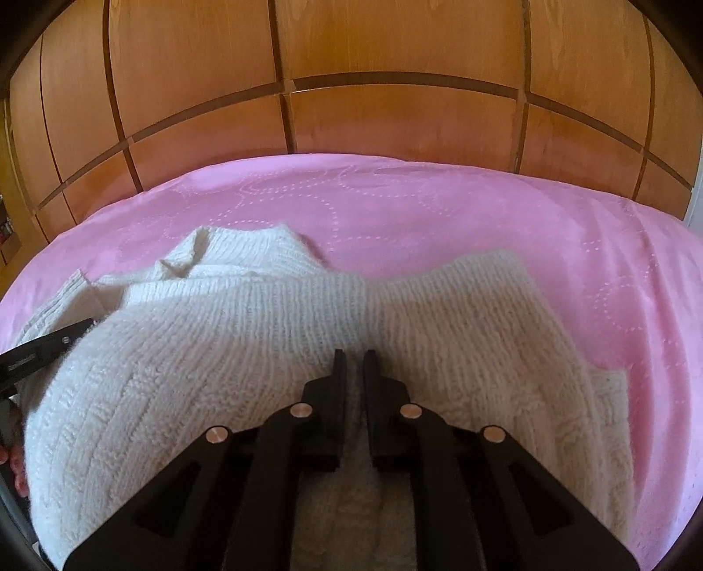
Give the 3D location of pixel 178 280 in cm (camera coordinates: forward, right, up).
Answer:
(17.7, -13.1, 1.6)

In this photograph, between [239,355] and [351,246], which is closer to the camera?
[239,355]

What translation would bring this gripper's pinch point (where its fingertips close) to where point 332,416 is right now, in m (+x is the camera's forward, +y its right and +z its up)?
(-0.046, -0.007, 0.000)

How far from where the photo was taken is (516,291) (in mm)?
144

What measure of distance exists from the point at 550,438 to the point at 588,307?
131 mm

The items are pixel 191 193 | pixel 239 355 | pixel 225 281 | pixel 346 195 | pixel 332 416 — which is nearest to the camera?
pixel 332 416

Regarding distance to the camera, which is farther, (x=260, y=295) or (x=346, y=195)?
(x=346, y=195)

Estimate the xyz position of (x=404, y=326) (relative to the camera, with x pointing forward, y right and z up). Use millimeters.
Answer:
(140, 27, -13)

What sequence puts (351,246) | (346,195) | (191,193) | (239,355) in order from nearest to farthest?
1. (239,355)
2. (351,246)
3. (346,195)
4. (191,193)

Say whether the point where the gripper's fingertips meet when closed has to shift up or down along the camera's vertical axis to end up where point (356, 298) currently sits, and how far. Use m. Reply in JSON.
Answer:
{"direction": "up", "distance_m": 0.038}

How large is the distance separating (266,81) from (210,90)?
0.386 feet

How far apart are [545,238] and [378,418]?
0.254 meters

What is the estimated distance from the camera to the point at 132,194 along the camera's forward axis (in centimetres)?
50.8

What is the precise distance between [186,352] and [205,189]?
1.200ft

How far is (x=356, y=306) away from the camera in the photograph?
152 millimetres

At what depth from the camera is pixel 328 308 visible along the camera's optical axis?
0.501 ft

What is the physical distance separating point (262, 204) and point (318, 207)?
7.7 centimetres

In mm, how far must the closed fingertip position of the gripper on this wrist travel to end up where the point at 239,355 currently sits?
61

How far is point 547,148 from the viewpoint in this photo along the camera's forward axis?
14.67 inches

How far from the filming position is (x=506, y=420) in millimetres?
99

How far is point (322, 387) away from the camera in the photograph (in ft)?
0.315

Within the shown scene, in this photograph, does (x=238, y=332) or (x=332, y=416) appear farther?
(x=238, y=332)

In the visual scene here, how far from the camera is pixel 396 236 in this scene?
0.765ft

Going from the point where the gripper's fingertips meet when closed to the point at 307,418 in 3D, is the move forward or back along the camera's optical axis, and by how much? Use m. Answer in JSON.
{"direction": "back", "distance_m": 0.052}

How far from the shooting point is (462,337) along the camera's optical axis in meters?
0.133

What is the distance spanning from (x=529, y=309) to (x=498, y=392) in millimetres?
57

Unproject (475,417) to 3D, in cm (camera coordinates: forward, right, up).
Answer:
(10.3, 5.3, -5.0)
